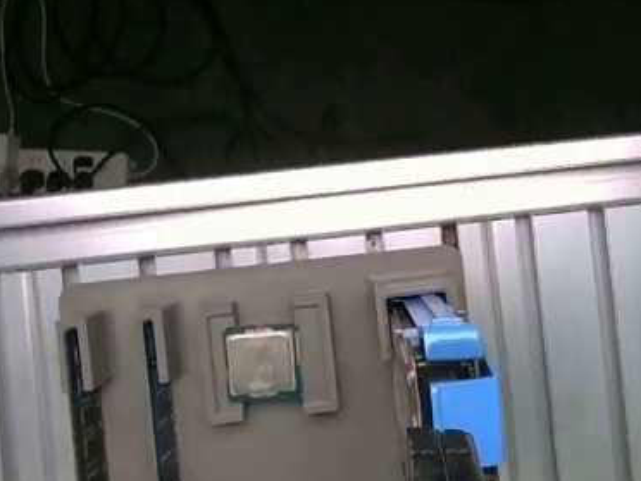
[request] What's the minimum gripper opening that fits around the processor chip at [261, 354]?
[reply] Maybe 3.4cm.
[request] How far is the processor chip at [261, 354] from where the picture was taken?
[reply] I'd say 33.6cm.
